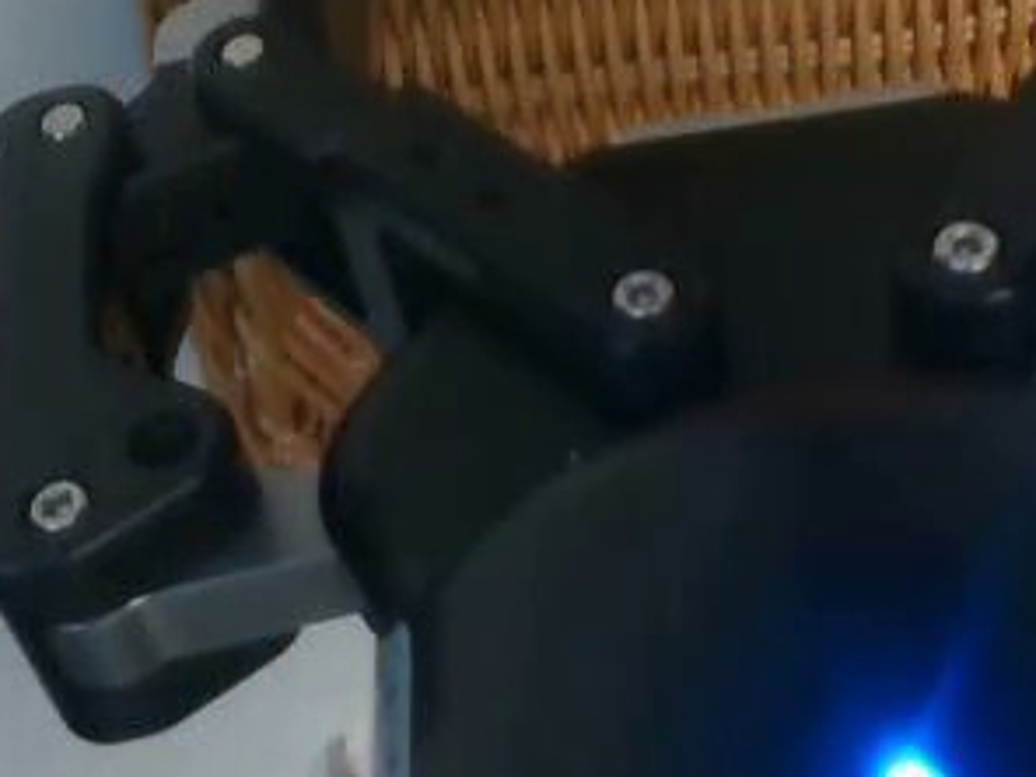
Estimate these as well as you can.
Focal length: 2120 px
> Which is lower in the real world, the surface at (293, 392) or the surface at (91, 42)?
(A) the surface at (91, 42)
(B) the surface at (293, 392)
(A)
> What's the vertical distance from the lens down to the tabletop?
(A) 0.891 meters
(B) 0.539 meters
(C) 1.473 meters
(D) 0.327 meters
(D)
